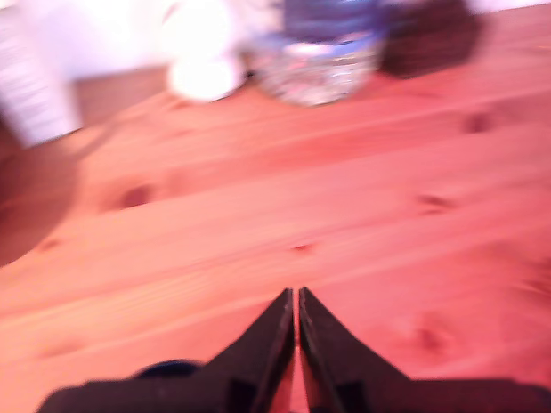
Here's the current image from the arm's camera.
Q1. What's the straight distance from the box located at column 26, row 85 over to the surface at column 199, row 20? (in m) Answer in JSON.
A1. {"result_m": 0.200}

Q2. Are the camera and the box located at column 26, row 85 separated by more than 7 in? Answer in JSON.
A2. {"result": true}

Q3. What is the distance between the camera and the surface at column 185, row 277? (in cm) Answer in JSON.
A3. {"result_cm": 37.9}

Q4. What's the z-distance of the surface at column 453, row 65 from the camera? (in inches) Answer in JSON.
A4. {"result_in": 22.3}

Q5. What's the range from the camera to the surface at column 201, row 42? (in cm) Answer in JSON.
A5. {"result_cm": 48.3}

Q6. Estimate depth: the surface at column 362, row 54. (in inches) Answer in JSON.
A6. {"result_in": 18.8}

